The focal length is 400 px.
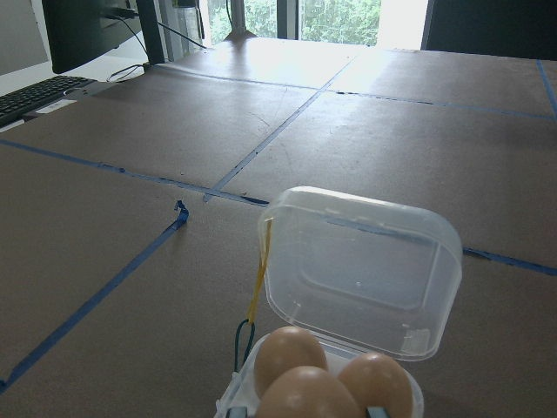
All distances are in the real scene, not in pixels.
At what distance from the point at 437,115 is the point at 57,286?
60.3 centimetres

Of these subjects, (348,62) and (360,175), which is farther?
(348,62)

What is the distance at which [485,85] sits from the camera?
2.622ft

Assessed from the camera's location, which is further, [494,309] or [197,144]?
[197,144]

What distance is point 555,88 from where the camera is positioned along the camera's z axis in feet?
2.531

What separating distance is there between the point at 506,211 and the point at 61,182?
52.5 cm

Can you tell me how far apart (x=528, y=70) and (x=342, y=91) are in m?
0.443

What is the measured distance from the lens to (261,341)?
0.246 metres

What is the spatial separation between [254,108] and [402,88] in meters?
0.304

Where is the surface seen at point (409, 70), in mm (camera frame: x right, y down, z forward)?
(288, -310, 894)

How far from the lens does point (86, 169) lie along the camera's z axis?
53.6 centimetres

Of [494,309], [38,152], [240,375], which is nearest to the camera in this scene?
[240,375]

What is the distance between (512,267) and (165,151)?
44.7cm

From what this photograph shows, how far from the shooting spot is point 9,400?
26.4 cm

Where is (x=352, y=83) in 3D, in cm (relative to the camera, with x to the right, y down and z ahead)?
(15.2, -26.3, 83.0)

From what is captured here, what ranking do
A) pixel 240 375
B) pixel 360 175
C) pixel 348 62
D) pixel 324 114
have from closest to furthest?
1. pixel 240 375
2. pixel 360 175
3. pixel 324 114
4. pixel 348 62

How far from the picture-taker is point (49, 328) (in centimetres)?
31.4

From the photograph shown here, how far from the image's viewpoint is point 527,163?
52.8 cm

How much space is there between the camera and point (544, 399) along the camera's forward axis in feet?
0.848

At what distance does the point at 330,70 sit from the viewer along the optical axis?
913 millimetres

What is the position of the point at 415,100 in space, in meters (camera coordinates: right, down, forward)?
(0.248, -0.201, 0.734)

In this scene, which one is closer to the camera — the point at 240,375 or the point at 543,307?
the point at 240,375

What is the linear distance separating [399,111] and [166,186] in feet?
1.383
